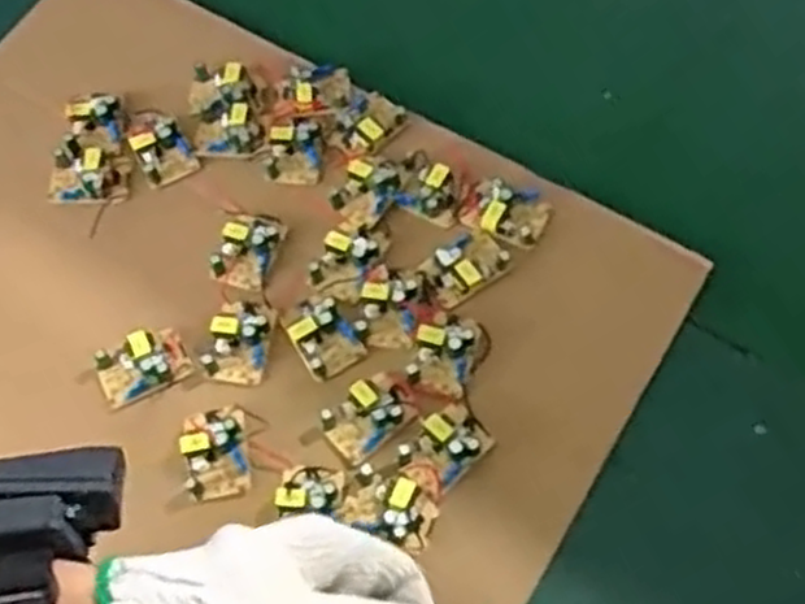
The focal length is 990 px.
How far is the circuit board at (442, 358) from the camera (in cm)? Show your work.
Endpoints: (460, 318), (433, 394)
Actual span ≈ 4.8 cm
Span in the image = sqrt((460 - 433)^2 + (394 - 318)^2) = 81 px
Depth = focal length * actual span / span in the image = 990 * 4.8 / 81 = 58.7 cm
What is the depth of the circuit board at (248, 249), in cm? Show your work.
Endpoints: (263, 214), (234, 288)
Actual span ≈ 5.0 cm
Span in the image = sqrt((263 - 234)^2 + (288 - 214)^2) = 79 px
Depth = focal length * actual span / span in the image = 990 * 5.0 / 79 = 62.7 cm
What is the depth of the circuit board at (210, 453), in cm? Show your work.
Endpoints: (213, 409), (213, 501)
Actual span ≈ 5.2 cm
Span in the image = 501 - 409 = 92 px
Depth = focal length * actual span / span in the image = 990 * 5.2 / 92 = 56.0 cm
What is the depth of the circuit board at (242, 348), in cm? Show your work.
Endpoints: (245, 300), (229, 384)
Actual span ≈ 5.1 cm
Span in the image = sqrt((245 - 229)^2 + (384 - 300)^2) = 86 px
Depth = focal length * actual span / span in the image = 990 * 5.1 / 86 = 58.7 cm
